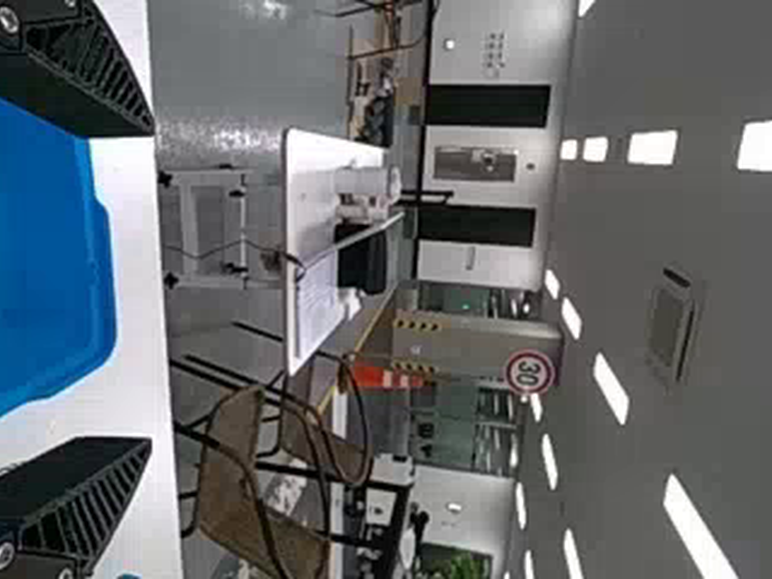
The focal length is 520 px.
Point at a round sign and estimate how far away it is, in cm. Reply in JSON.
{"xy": [531, 372], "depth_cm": 500.1}
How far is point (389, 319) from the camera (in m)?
8.794
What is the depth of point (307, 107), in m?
3.619
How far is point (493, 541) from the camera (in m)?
10.097
